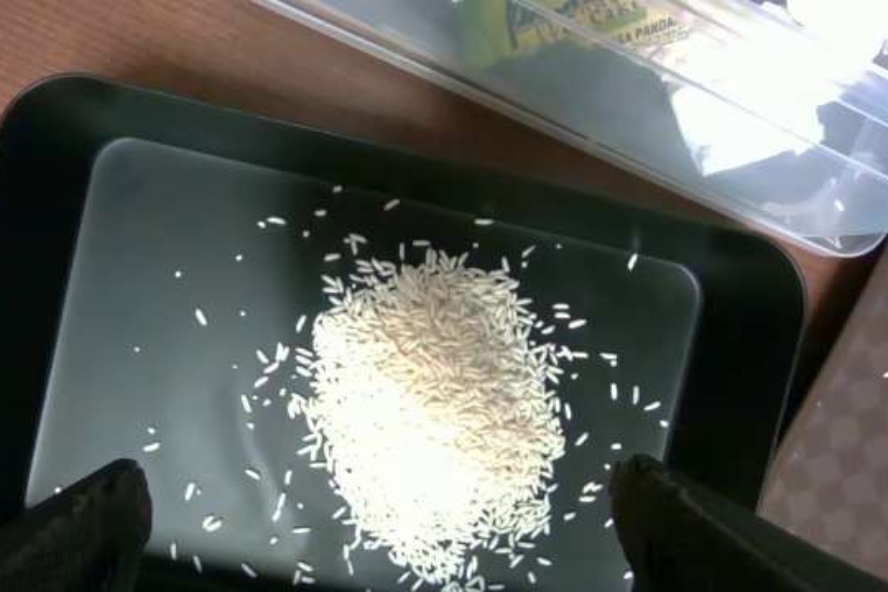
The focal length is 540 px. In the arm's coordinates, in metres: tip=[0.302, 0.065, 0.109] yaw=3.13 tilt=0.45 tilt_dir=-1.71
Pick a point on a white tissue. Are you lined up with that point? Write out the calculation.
White tissue: at (744, 124)
Spot straight below the gripper: (356, 378)
Offset right in the image ≈ 0.136 m
Offset up in the image ≈ 0.096 m
Image right, in the arm's axes = (cos(yaw), sin(yaw)) = (cos(3.13), sin(3.13)) = (-1.000, 0.012)
Image up, in the arm's axes = (-sin(yaw), cos(yaw)) = (-0.012, -1.000)
Move = offset right × image right + offset up × image up = 0.136 × (-1.000, 0.012) + 0.096 × (-0.012, -1.000) = (-0.137, -0.094) m
New position = tip + move = (0.302, 0.065) + (-0.137, -0.094) = (0.165, -0.029) m
Length of the move = √((-0.137)² + (-0.094)²) = 0.166 m
Lined up (within 0.02 m)? 0.166 ≥ 0.02, so no
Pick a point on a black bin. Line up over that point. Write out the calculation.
Black bin: at (12, 247)
Spot straight below the gripper: (356, 378)
Offset right in the image ≈ -0.117 m
Offset up in the image ≈ 0.049 m
Image right, in the arm's axes = (cos(yaw), sin(yaw)) = (cos(3.13), sin(3.13)) = (-1.000, 0.012)
Image up, in the arm's axes = (-sin(yaw), cos(yaw)) = (-0.012, -1.000)
Move = offset right × image right + offset up × image up = -0.117 × (-1.000, 0.012) + 0.049 × (-0.012, -1.000) = (0.116, -0.050) m
New position = tip + move = (0.302, 0.065) + (0.116, -0.050) = (0.418, 0.015) m
Length of the move = √(0.116² + (-0.050)²) = 0.126 m
Already lined up (within 0.02 m)? 0.126 ≥ 0.02, so no
